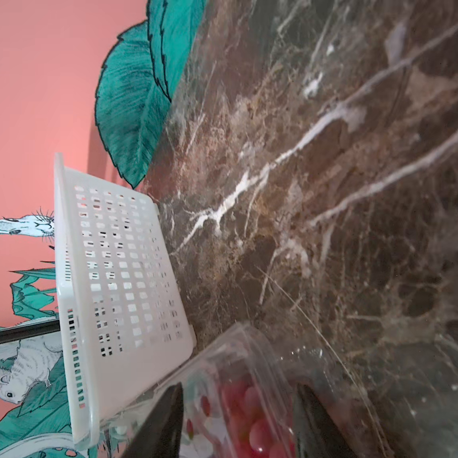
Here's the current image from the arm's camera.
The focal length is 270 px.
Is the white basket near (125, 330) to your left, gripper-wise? yes
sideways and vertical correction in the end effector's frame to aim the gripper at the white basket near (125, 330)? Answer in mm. 95 millimeters to the left and 76 millimeters down
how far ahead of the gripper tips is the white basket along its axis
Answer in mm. 111 millimeters
